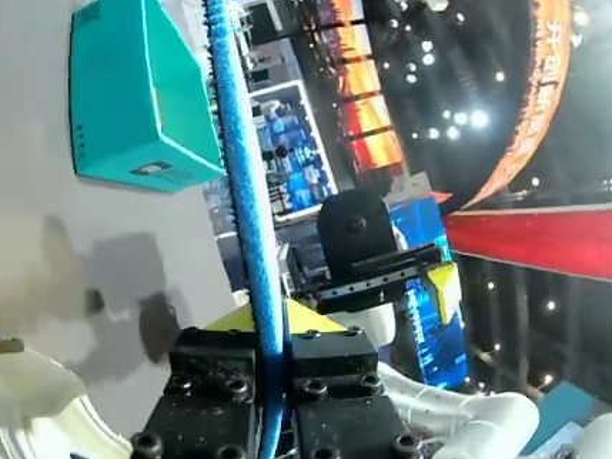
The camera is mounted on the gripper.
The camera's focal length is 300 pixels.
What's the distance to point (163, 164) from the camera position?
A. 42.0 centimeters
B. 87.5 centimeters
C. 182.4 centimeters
A.
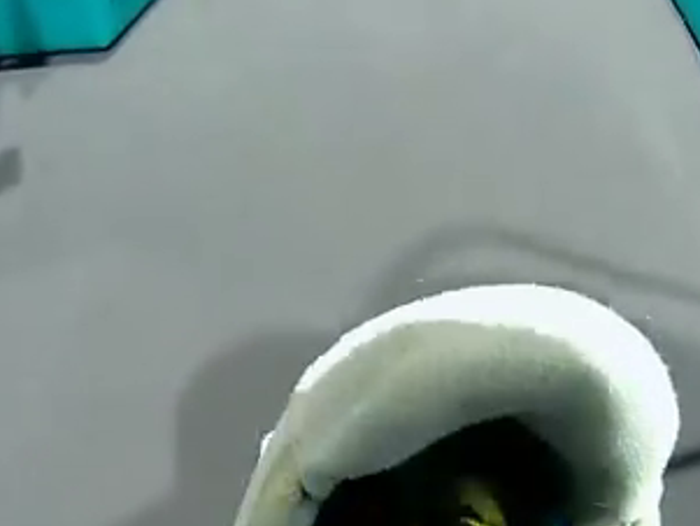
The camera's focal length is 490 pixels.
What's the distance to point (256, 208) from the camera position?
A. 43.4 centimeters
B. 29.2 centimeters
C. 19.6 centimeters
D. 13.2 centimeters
C.
